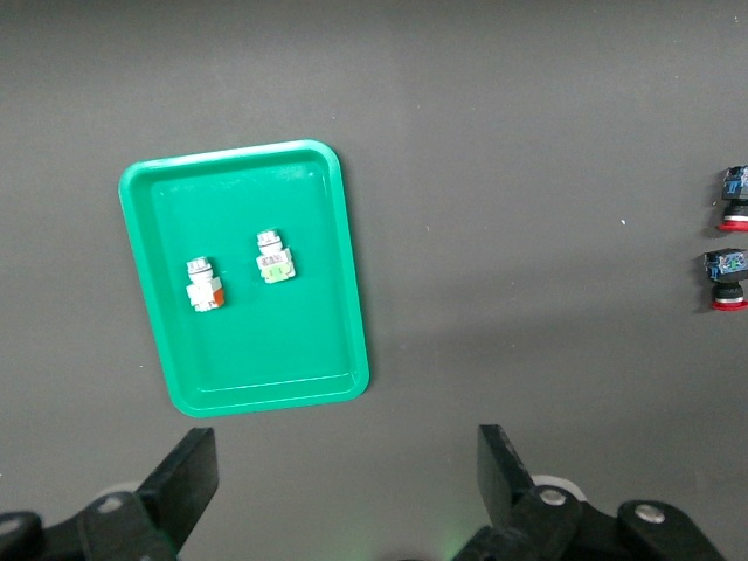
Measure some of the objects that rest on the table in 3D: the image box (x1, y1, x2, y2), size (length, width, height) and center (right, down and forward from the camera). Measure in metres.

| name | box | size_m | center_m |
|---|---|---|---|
| green plastic tray | [119, 140, 369, 417] | [0.328, 0.263, 0.028] | [-0.154, 0.006, 0.573] |

